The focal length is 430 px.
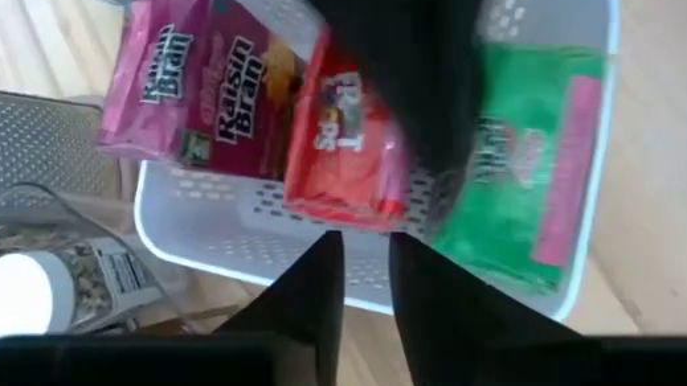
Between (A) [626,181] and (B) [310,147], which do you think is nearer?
(B) [310,147]

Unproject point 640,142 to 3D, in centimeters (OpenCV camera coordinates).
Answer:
(15.5, -2.7, 22.8)

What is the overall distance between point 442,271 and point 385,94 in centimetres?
5.0

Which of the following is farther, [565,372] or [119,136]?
[119,136]

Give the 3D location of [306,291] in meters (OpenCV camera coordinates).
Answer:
(-0.006, 0.017, 0.073)

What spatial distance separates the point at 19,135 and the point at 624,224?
33.3 centimetres

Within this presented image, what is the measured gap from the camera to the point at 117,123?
0.16 metres

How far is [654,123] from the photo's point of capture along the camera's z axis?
22.7cm

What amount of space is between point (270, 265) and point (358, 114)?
100mm

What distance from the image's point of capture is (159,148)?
0.497 feet

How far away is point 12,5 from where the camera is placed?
0.34 meters

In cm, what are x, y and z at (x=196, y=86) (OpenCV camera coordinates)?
(-5.4, -3.9, 15.5)

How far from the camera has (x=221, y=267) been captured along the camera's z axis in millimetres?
190

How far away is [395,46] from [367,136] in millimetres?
34

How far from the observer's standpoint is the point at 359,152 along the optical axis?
13.3cm

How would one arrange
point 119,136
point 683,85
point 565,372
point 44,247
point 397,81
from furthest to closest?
point 683,85 → point 44,247 → point 119,136 → point 397,81 → point 565,372

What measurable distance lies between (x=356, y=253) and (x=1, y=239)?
0.18 metres

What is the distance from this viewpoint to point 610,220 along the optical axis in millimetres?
229

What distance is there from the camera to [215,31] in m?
0.16

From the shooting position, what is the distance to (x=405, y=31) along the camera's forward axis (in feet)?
0.34

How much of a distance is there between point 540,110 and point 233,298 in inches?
8.48

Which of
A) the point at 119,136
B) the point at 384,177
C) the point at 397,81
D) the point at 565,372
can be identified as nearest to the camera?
the point at 565,372

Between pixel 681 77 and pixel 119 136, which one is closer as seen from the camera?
pixel 119 136
